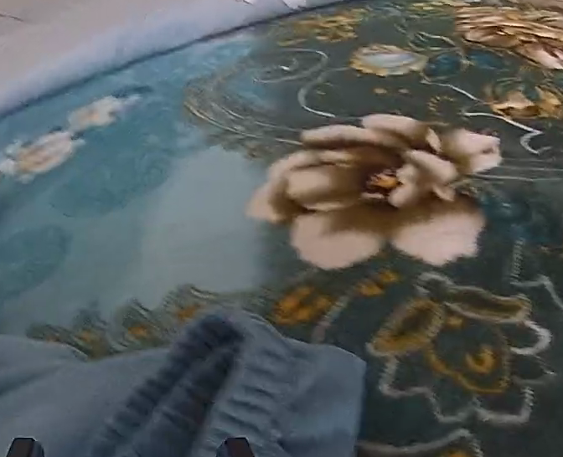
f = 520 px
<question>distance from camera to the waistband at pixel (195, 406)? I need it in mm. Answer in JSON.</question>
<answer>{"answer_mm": 158}</answer>
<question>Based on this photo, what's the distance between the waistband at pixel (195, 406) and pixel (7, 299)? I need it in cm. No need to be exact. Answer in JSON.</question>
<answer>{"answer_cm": 21}</answer>
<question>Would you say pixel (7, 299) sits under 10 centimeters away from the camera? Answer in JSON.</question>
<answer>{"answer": false}</answer>
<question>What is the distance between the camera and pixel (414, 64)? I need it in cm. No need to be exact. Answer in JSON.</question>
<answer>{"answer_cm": 43}</answer>
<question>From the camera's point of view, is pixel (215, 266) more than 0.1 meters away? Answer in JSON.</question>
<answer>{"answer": true}</answer>
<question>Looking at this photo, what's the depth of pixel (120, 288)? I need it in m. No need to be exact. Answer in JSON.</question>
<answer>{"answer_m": 0.28}</answer>
